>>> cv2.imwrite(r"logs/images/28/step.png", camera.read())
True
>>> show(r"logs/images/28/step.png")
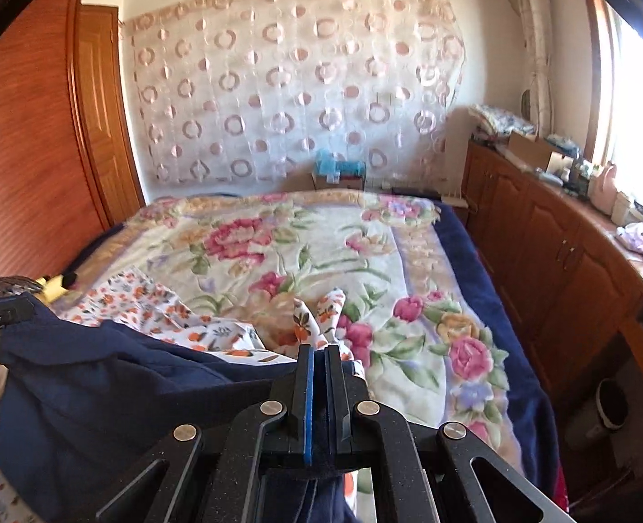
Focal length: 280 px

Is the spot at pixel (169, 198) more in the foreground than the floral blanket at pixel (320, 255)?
No
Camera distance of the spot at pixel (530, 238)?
104.6cm
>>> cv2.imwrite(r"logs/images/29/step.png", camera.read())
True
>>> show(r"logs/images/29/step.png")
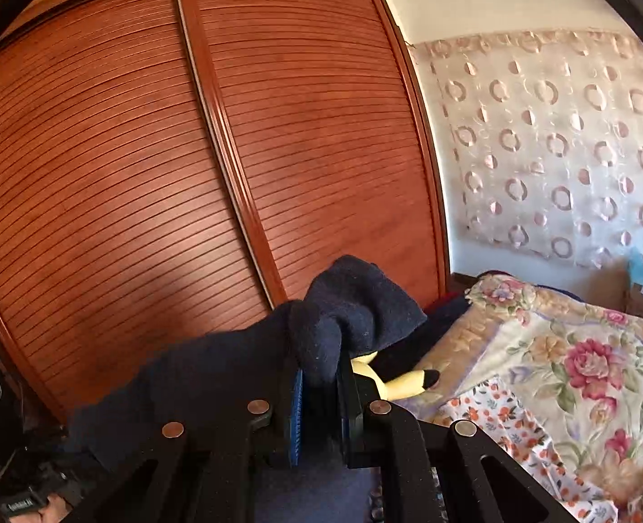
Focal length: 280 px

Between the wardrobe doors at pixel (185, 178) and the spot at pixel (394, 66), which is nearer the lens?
The wardrobe doors at pixel (185, 178)
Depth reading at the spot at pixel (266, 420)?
6.7cm
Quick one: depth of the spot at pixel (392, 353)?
83.6cm
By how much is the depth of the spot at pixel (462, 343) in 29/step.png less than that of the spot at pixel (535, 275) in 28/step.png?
22.0cm
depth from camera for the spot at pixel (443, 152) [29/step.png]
176.6cm
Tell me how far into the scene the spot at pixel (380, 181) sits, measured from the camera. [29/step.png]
82.6cm
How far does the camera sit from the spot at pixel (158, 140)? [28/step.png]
170.4cm
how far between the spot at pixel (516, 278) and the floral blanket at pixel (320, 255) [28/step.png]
102.0cm
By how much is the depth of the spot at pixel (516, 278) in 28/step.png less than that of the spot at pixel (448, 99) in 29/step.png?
35.7cm
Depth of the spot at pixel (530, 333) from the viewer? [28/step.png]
99.6cm
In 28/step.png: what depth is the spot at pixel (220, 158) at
179.5cm
